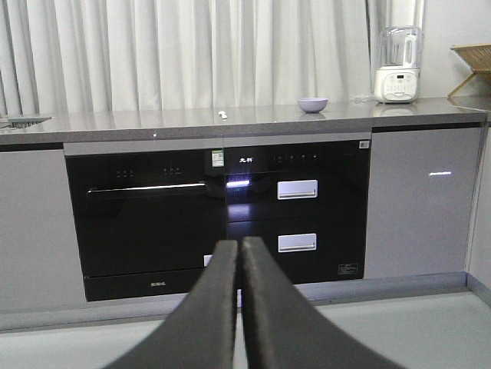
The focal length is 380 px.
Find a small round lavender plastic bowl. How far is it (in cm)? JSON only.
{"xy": [312, 104], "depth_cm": 161.1}
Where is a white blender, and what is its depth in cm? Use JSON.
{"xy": [397, 65], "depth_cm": 183.8}
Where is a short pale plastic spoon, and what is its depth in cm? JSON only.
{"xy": [222, 114], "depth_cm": 164.8}
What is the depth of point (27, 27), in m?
1.897
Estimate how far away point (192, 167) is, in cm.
145.7
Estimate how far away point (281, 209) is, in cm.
154.3
